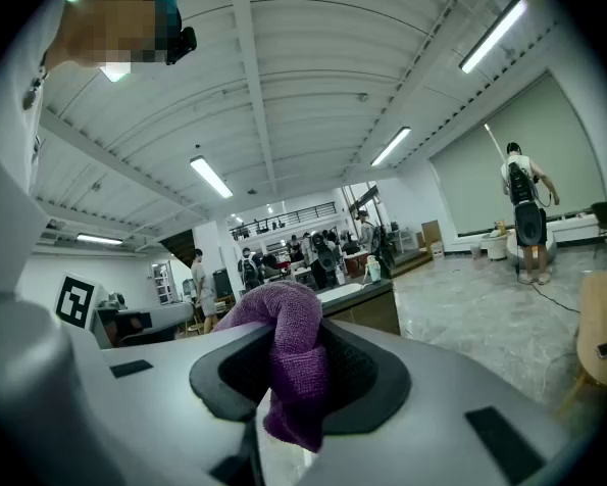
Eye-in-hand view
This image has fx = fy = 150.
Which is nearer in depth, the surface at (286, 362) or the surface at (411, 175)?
Comparing the surface at (286, 362) and the surface at (411, 175), the smaller distance from the camera belongs to the surface at (286, 362).
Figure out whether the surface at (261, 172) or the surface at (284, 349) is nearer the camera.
Of the surface at (284, 349) and the surface at (261, 172), nearest the camera position is the surface at (284, 349).
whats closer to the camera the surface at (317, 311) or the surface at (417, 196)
Of the surface at (317, 311) and the surface at (417, 196), the one in front from the camera's view is the surface at (317, 311).
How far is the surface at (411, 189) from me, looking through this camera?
The range from the camera to the surface at (411, 189) is 387cm.
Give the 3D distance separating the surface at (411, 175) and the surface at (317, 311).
The straight-line distance between the surface at (411, 175) and the surface at (317, 311) is 514cm.
